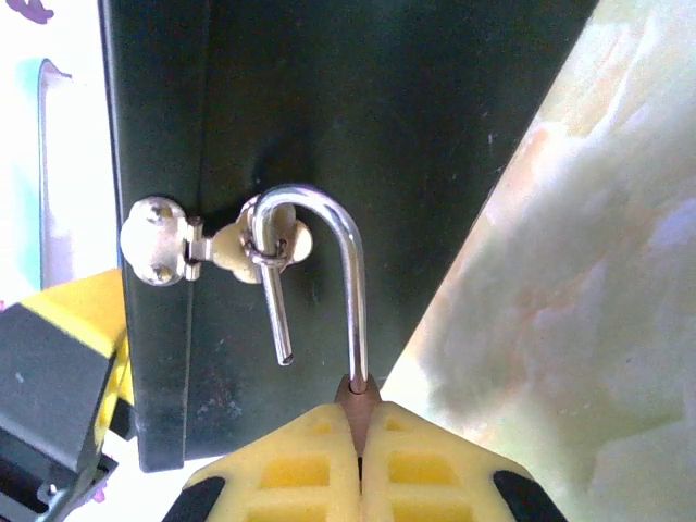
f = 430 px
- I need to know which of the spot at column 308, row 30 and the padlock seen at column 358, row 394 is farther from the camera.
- The padlock seen at column 358, row 394, I'd say.
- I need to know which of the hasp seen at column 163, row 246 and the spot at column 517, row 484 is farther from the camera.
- The hasp seen at column 163, row 246, I'd say.
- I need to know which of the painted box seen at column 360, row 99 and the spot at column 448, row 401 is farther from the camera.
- The spot at column 448, row 401, I'd say.
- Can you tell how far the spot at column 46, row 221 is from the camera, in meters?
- 0.307 m from the camera.
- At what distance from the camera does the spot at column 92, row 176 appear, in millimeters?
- It's 326 mm away.
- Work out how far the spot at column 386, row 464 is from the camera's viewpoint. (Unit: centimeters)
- Estimated at 6.7 cm.
